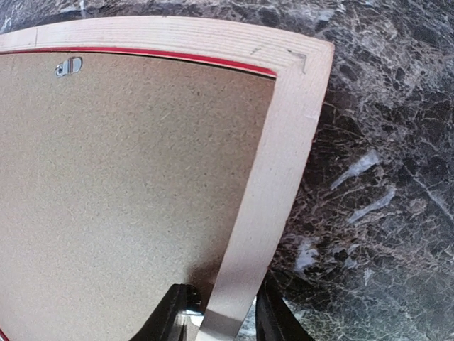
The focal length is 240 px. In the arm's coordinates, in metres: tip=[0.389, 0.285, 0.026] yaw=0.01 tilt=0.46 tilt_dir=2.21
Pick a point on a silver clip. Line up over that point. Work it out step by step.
Silver clip: at (69, 67)
Where the gripper would land: (221, 294)
Gap right in the picture ≈ -0.086 m
Gap up in the picture ≈ 0.108 m
Picture right, in the arm's axes = (cos(yaw), sin(yaw)) = (cos(0.01), sin(0.01)) = (1.000, 0.010)
Picture up, in the arm's axes = (-sin(yaw), cos(yaw)) = (-0.010, 1.000)
Move = gap right · picture right + gap up · picture up = -0.086 · (1.000, 0.010) + 0.108 · (-0.010, 1.000) = (-0.087, 0.107) m
Goal = tip + move = (0.389, 0.285) + (-0.087, 0.107) = (0.302, 0.392) m
Distance to move = √((-0.087)² + 0.107²) = 0.138 m
Lined up before the move (within 0.02 m)? 0.138 ≥ 0.02, so no
